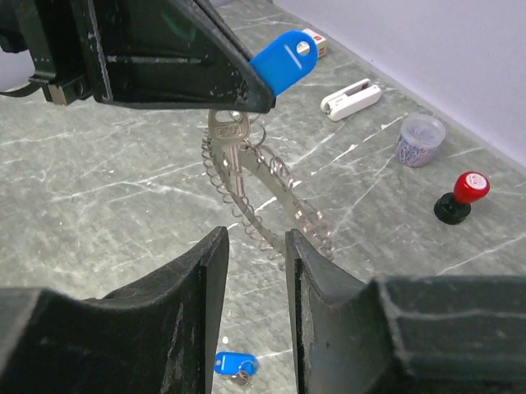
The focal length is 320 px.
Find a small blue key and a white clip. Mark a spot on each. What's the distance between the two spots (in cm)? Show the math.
Small blue key: pixel (280, 66), depth ≈ 16.0 cm
White clip: pixel (355, 98), depth ≈ 53.5 cm
Offset in the image plane ≈ 16.8 cm
Depth offset = 53.5 - 16.0 = 37.5 cm
Straight-line distance = √(offset in the image plane² + depth offset²) = √(16.8² + 37.5²) = 41.1 cm
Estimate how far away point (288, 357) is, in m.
0.353
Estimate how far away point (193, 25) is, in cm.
14.6
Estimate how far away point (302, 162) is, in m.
0.498
